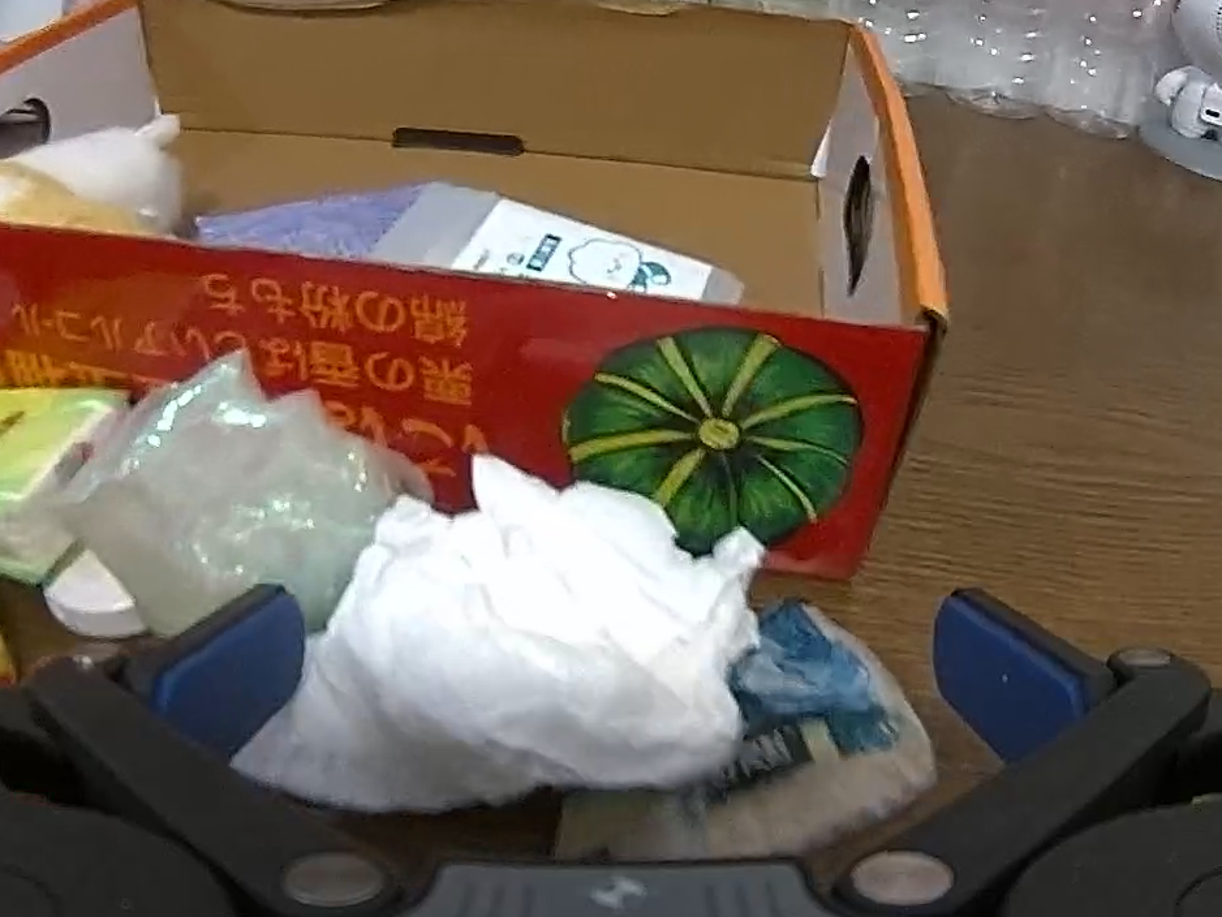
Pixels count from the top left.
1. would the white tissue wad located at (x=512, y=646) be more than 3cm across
yep
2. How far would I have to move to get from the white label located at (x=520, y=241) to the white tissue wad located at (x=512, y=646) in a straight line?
about 0.117m
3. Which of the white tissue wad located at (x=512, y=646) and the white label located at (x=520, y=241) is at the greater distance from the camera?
the white label
